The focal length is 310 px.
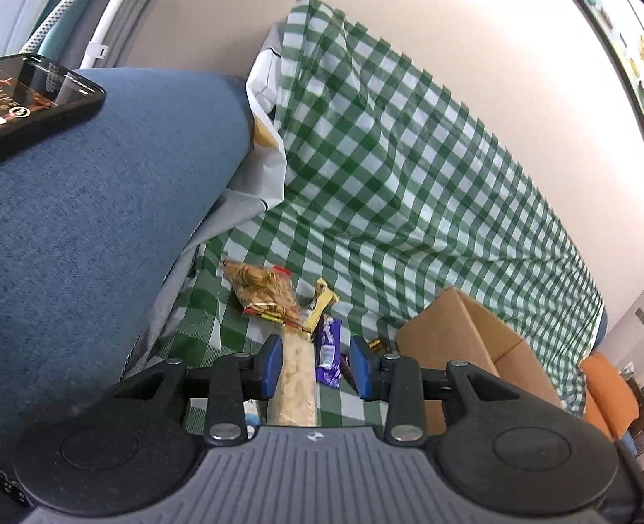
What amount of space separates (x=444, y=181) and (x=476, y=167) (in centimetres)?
10.5

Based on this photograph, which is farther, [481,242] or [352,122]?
[481,242]

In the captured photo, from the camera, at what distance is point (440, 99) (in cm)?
59.9

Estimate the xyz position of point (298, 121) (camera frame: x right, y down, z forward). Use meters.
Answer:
(-0.043, -0.259, 0.528)

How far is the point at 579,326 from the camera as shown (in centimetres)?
100.7

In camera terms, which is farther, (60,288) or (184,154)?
(184,154)

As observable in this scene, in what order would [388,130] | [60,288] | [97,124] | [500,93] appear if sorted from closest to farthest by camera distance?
[60,288] → [97,124] → [388,130] → [500,93]

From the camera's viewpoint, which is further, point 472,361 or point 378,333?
point 378,333

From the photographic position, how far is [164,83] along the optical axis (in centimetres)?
22.4

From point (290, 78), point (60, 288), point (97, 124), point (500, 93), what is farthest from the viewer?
point (500, 93)

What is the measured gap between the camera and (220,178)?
31.3 cm

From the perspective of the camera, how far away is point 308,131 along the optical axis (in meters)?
0.545

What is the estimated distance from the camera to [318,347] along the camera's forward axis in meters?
0.358

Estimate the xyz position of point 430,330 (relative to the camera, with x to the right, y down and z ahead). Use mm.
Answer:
(166, 104, 443)

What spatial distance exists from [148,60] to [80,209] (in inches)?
33.07

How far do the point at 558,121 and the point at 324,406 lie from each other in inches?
43.06

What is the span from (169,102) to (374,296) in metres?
0.457

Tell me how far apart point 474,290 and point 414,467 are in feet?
2.729

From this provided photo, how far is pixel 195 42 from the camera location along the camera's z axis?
0.613m

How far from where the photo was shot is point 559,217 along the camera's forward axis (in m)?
0.874

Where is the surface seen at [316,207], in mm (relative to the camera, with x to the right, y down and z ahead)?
(-11, -112, 628)

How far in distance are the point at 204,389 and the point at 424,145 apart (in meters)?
0.672

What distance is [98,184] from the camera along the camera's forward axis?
0.106 meters
